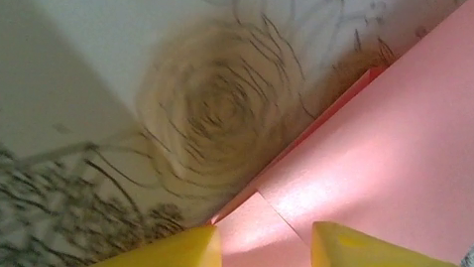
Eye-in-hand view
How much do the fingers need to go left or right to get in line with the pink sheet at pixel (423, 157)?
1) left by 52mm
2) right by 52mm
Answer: 2
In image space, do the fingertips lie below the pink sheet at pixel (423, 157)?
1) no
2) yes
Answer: 2
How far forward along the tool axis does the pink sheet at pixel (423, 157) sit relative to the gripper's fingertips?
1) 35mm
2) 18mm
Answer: 1
